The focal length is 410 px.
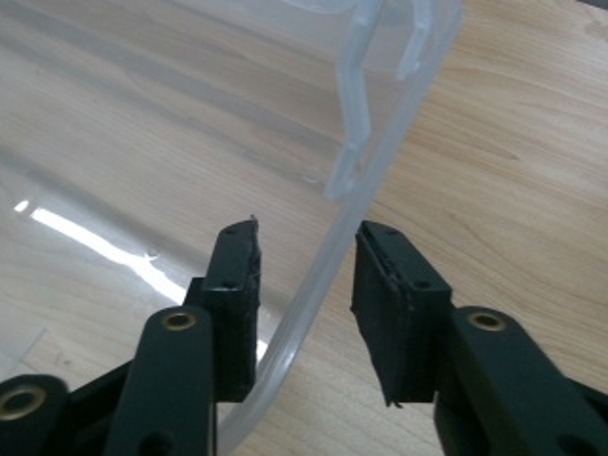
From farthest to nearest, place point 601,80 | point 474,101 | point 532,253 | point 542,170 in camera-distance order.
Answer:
point 601,80, point 474,101, point 542,170, point 532,253

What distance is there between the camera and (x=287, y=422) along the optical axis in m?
0.161

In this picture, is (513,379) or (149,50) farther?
(149,50)

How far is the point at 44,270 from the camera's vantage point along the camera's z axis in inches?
6.93

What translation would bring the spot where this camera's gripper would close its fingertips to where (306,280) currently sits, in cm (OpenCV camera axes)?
(0.1, 1.5, 7.5)

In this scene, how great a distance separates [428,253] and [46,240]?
183 mm

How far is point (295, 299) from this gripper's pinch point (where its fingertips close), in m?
0.077

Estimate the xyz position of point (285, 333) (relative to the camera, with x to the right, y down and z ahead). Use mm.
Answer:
(-8, 45, 178)

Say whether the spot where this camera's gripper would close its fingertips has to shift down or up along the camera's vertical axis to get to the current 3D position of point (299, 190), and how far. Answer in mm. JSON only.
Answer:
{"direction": "up", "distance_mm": 28}

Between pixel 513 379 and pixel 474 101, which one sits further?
pixel 474 101

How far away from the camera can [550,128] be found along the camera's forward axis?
0.261m

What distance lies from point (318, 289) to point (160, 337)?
0.409 ft

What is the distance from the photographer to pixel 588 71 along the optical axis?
291 millimetres

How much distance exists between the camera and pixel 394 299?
8.1 cm

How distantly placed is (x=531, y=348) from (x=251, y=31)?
263 mm

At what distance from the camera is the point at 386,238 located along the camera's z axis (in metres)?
0.097

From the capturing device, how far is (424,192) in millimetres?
225

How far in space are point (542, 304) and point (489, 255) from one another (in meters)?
0.032

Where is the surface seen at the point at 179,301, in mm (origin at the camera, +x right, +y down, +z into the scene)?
(-55, 32, 178)

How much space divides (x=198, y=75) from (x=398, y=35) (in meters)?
0.141

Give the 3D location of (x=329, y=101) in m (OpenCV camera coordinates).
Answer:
(0.015, -0.076, 0.250)

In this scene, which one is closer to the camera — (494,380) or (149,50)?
(494,380)

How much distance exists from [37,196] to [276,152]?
12.4 centimetres

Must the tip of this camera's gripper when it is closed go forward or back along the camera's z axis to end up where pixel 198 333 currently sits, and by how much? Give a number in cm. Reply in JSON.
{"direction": "back", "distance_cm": 4.6}

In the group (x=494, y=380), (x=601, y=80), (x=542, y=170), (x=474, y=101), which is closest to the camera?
(x=494, y=380)

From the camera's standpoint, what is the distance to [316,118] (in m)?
0.242

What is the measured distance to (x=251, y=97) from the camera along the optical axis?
0.795 feet
